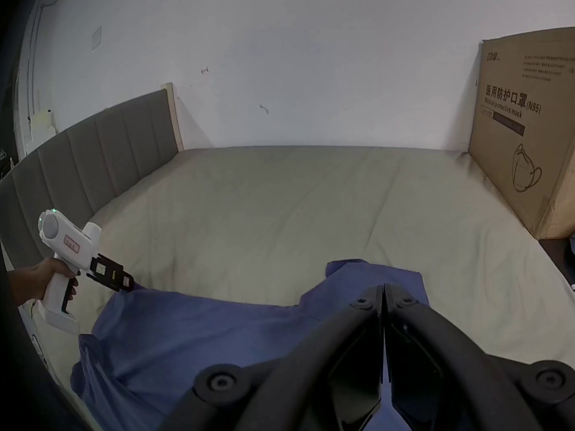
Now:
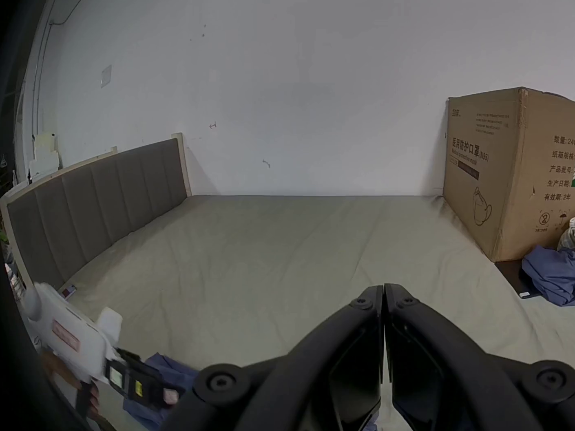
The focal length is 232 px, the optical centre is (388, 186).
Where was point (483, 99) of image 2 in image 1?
[534, 39]
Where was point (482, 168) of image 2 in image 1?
[529, 121]
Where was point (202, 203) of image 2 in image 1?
[191, 158]
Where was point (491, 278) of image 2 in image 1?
[538, 261]
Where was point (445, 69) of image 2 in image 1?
[480, 8]
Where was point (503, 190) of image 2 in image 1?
[562, 151]
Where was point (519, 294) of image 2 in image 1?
[571, 285]
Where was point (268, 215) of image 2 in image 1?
[263, 168]
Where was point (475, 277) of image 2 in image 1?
[521, 259]
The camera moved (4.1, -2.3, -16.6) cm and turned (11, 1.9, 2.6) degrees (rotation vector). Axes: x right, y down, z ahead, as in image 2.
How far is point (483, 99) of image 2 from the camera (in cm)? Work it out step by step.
Match in image 1: (534, 39)
Lens distortion: too large to triangulate
Estimated depth ≈ 70.5 cm
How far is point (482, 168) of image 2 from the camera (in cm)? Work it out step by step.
Match in image 1: (529, 121)
Lens distortion: too large to triangulate
Estimated depth ≈ 73.8 cm
